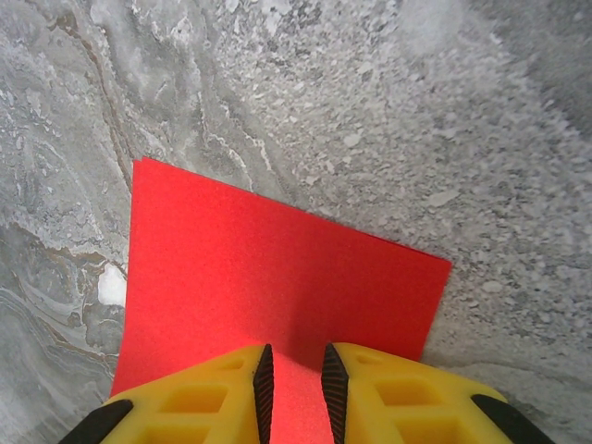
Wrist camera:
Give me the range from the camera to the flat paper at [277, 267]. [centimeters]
It's about 9.5 cm away.
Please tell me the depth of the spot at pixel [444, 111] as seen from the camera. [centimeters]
7.1 cm, roughly.
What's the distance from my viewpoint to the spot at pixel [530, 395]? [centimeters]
That's 7.3 cm.
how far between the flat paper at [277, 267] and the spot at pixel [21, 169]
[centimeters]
approx 12.1 cm
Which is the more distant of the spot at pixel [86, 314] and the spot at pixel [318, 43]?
The spot at pixel [86, 314], by depth.
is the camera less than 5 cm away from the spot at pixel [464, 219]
No.
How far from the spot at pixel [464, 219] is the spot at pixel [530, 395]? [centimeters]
About 3.9 cm, straight-line.
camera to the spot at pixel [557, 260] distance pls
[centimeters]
It's roughly 6.7 cm from the lens.
